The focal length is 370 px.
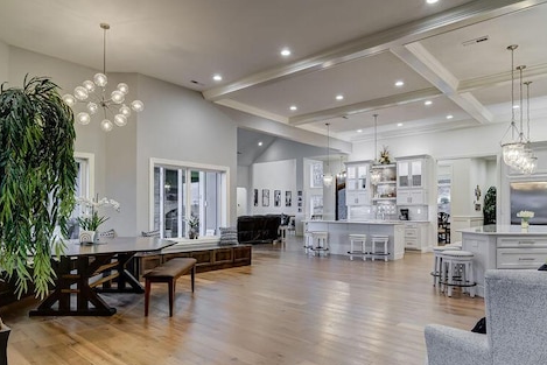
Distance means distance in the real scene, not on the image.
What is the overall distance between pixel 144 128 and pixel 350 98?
4.41 metres

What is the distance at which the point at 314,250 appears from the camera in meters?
9.58

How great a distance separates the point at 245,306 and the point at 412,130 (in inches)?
338

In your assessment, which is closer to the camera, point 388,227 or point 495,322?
point 495,322

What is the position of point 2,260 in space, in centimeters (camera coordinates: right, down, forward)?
(-159, 46, 216)

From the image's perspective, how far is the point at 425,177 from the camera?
10454mm

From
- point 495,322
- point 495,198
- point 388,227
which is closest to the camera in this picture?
point 495,322

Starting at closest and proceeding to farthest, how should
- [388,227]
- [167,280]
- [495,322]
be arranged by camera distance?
[495,322], [167,280], [388,227]

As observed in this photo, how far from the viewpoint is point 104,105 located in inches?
206

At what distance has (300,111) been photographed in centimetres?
947

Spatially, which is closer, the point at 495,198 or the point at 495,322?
the point at 495,322

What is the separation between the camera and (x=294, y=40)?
17.8 feet

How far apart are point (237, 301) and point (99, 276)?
2438 mm

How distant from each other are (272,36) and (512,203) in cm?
732

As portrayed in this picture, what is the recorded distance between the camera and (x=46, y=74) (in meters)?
6.05

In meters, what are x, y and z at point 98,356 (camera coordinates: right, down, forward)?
(-1.42, 1.41, 2.92)

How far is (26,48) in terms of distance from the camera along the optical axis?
19.0ft

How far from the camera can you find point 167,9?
4606 millimetres

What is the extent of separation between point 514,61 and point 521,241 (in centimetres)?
298

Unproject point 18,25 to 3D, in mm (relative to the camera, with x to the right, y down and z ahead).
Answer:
(-3338, -2043, 5038)

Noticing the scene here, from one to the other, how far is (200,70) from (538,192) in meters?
8.05

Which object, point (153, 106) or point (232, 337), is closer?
point (232, 337)

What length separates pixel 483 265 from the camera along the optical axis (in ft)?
16.8
